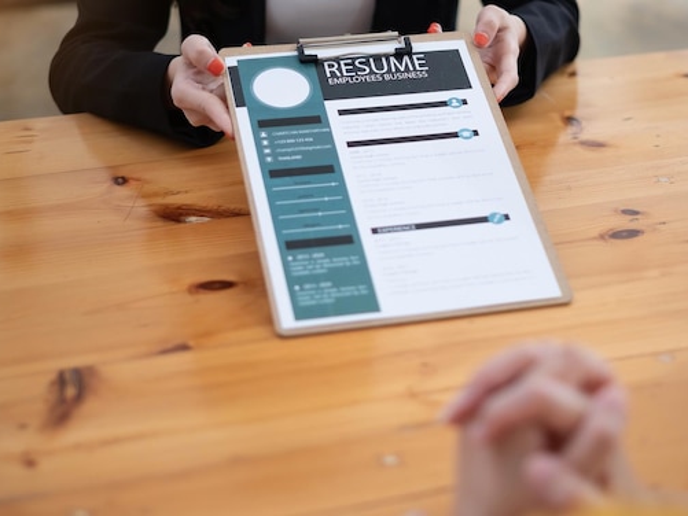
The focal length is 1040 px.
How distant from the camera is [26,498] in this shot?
66cm

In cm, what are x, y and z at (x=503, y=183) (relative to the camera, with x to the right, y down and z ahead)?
(14, -7, 91)

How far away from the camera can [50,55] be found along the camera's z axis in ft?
7.79

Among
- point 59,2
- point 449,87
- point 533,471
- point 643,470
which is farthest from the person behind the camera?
point 59,2

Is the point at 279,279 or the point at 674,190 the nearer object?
the point at 279,279

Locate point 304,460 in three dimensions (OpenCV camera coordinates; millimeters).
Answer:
(-26, 134, 688)

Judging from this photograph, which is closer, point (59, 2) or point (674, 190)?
point (674, 190)

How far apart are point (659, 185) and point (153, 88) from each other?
20.5 inches

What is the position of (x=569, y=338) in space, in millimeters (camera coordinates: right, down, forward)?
(175, 62, 799)

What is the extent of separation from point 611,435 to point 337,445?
221 millimetres

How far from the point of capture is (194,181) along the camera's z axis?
1014 mm

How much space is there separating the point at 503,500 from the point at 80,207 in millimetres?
558

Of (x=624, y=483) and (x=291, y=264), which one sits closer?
(x=624, y=483)

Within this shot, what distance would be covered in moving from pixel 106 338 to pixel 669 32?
79.1 inches

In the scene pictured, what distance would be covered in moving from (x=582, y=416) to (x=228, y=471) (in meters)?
0.25

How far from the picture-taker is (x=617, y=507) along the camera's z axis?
1.62 ft

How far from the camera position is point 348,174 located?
0.90m

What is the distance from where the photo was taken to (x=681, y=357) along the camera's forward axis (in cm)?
78

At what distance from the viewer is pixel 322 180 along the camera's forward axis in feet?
2.95

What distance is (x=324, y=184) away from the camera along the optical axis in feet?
2.94

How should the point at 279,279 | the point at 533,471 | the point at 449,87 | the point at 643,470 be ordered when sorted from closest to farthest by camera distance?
the point at 533,471 → the point at 643,470 → the point at 279,279 → the point at 449,87

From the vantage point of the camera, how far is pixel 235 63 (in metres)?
0.97

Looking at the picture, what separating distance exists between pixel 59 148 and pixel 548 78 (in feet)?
1.83
